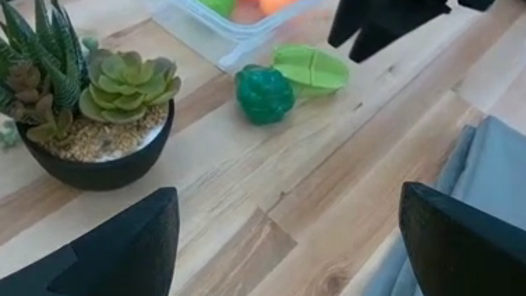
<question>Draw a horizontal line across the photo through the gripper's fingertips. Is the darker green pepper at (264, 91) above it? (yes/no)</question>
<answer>Yes.</answer>
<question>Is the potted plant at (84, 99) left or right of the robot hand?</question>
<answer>Left!</answer>
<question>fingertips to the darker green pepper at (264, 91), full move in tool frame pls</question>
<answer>Shift 0.4 centimeters to the right, 4.5 centimeters down and 26.3 centimeters forward.</answer>
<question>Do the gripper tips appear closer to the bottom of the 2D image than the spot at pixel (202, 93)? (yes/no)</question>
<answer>Yes.</answer>
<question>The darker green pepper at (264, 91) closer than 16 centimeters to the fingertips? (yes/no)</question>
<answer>No.</answer>
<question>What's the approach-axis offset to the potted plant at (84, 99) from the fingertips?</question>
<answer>It's 17.5 centimeters.</answer>
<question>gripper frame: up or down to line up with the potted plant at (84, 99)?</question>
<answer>For pointing at the potted plant at (84, 99), the required vertical shift in the end effector's frame is down.</answer>
